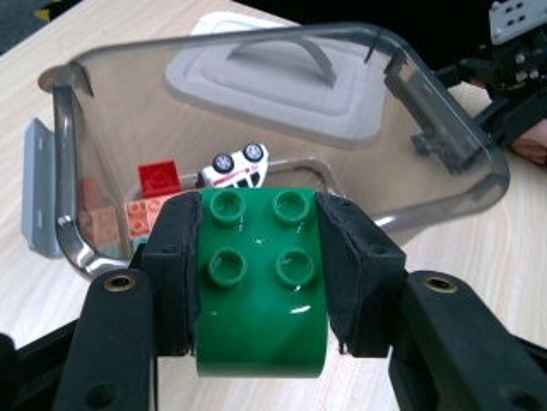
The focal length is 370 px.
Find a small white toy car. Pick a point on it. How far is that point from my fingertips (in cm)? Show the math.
Where the fingertips would meet: at (256, 230), depth ≈ 11.4 cm
Small white toy car: at (236, 170), depth ≈ 29.9 cm
Forward = object depth - fingertip depth = 29.9 - 11.4 = 18.5 cm
Right of the fingertips ≈ 0.0 cm
Down from the fingertips ≈ -3.6 cm
Straight-line distance = √(forward² + right² + down²) = √(18.5² + 0.0² + (-3.6)²) = 18.8 cm
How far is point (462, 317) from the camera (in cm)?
6.1
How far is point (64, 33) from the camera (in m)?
0.457
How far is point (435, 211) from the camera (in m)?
0.183
